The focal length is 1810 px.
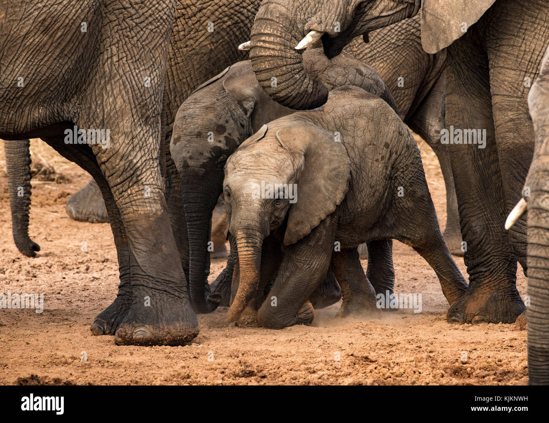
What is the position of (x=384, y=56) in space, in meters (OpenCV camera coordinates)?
(0.75, -1.05, 12.27)

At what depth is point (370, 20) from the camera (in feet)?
27.9

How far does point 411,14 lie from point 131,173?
1602 millimetres

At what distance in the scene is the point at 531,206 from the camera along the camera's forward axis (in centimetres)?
514

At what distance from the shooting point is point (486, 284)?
9.41 metres

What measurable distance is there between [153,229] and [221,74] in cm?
205

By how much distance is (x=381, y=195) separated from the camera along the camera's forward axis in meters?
9.46

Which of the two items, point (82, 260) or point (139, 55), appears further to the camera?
point (82, 260)

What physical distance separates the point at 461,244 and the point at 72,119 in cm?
675

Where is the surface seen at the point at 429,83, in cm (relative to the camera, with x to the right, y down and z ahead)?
(111, -92, 1300)

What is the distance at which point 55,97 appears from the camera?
7.79 m

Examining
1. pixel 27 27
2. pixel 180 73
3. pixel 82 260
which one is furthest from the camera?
pixel 82 260

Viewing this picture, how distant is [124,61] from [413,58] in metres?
4.60

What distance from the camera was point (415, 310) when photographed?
10.4 metres

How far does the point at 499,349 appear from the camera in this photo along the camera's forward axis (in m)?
7.84

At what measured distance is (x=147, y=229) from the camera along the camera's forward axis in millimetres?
8148

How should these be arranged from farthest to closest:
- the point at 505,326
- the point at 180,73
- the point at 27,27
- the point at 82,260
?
the point at 82,260
the point at 180,73
the point at 505,326
the point at 27,27

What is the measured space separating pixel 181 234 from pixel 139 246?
2477mm

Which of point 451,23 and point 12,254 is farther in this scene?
point 12,254

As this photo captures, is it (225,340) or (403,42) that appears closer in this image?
(225,340)

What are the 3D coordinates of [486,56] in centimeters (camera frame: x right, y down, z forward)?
(107, -78, 910)

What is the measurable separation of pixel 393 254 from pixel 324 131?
511 cm

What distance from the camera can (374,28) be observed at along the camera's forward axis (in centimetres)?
863
